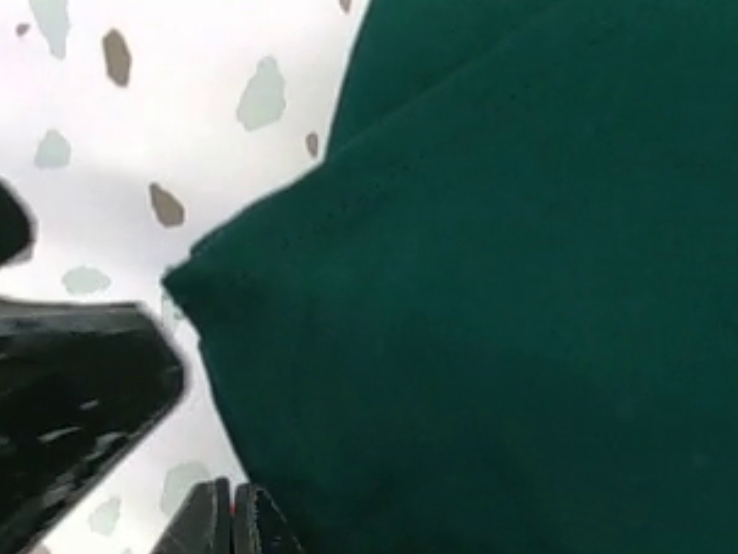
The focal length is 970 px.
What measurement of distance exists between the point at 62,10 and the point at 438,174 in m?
0.128

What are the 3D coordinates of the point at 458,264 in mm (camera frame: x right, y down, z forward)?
(14, -2, 155)

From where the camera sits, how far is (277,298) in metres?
0.159

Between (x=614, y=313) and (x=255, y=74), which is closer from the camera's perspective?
(x=614, y=313)

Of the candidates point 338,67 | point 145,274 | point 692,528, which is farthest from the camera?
point 145,274

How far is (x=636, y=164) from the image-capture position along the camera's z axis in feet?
0.483

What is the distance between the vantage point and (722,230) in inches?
5.61

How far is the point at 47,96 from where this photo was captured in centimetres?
24.2

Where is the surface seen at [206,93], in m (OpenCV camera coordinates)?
(-0.037, -0.041, 0.217)

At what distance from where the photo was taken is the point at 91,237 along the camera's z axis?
237 millimetres

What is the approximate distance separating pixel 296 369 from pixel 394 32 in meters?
0.062

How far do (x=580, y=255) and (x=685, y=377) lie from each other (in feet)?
0.076

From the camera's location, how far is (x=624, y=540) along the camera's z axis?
14.5 centimetres

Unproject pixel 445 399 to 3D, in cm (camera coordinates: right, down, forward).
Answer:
(1.2, 2.0, 15.5)

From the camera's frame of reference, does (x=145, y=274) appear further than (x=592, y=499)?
Yes

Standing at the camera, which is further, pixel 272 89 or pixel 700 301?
pixel 272 89

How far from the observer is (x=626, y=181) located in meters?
0.148

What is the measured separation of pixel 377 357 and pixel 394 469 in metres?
0.019

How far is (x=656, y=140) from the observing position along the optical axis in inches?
5.76

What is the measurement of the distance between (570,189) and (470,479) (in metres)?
0.047

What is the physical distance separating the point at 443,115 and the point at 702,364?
0.055 meters

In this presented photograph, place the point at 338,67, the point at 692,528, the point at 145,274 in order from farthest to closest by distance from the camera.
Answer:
the point at 145,274 → the point at 338,67 → the point at 692,528

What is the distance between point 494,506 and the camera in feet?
0.501
